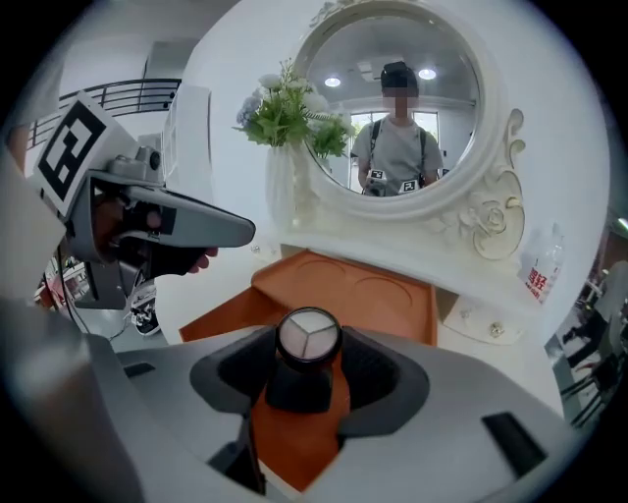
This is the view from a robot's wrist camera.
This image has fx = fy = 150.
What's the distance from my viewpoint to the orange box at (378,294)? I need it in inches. approximately 7.5 in
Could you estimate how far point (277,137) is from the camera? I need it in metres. approximately 0.278 m
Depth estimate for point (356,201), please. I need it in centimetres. approximately 32.0 cm
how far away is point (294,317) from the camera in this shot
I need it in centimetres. approximately 11.3 cm
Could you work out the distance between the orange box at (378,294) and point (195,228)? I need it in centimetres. approximately 21.5 cm
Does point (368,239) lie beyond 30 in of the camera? no
